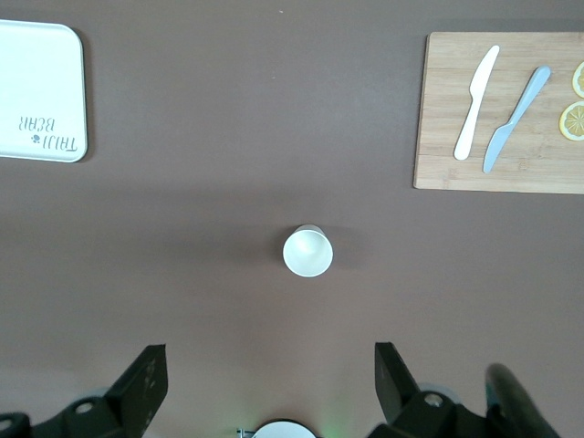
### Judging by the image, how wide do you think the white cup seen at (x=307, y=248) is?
0.085 meters.

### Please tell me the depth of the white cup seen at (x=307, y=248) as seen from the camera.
0.610 meters.

